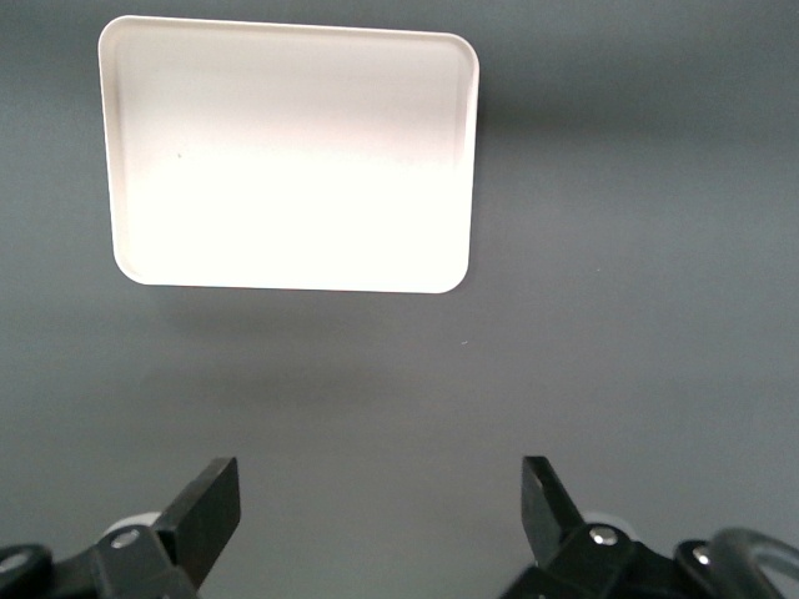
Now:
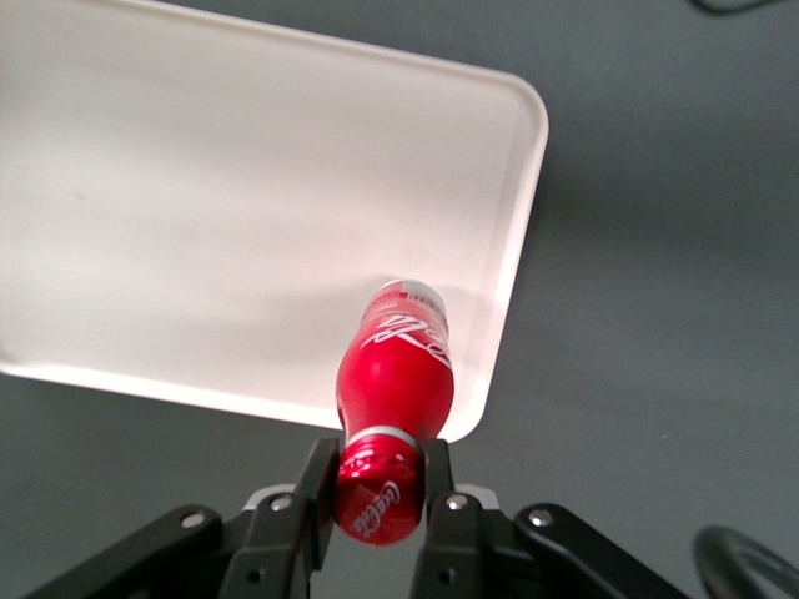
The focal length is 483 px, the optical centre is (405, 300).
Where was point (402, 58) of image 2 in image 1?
[378, 33]
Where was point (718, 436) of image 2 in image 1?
[637, 265]
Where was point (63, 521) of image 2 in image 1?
[188, 390]
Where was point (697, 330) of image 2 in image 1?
[606, 189]
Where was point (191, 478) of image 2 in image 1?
[273, 346]
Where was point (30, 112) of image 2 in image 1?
[145, 104]
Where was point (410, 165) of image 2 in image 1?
[393, 103]
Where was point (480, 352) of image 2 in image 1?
[459, 225]
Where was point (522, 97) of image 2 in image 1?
[459, 47]
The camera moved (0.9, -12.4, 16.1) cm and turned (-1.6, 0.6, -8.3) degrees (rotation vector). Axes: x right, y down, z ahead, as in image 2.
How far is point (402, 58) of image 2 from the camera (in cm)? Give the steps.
In image 1: (378, 33)
Lens distortion: small
Corrected for the turn = (378, 33) rotated by (1.6, -0.6, 8.3) degrees = (413, 14)
Disparity in y = 14 - 58 = -44 px
Pixels from centre = 14 - 300 = -286 px
Depth = (focal length * move down - pixels from centre * move ahead) / disparity = (483 * (-12.4) - (-286) * 16.1) / (-44) = (-5989.2 - (-4604.6)) / (-44) = -1384.6 / (-44) = 31.5 cm
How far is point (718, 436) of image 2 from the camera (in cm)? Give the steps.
In image 1: (637, 265)
Lens distortion: small
Corrected for the turn = (637, 265) rotated by (1.6, -0.6, 8.3) degrees = (635, 285)
Disparity in y = 285 - 436 = -151 px
Pixels from centre = 285 - 300 = -15 px
Depth = (focal length * move down - pixels from centre * move ahead) / disparity = (483 * (-12.4) - (-15) * 16.1) / (-151) = (-5989.2 - (-241.5)) / (-151) = -5747.7 / (-151) = 38.1 cm
